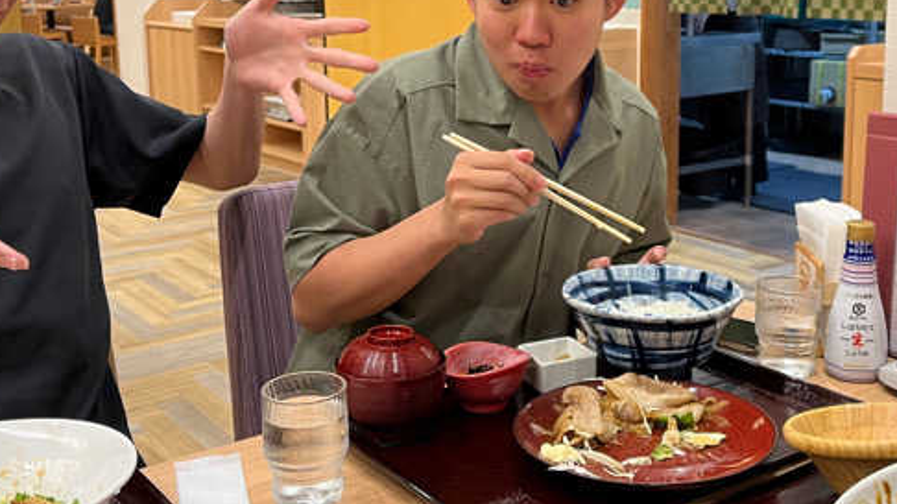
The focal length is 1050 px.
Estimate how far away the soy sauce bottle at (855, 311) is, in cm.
146.4
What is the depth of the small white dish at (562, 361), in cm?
135.4
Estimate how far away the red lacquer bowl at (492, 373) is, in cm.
126.3
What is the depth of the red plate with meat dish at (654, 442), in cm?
115.3
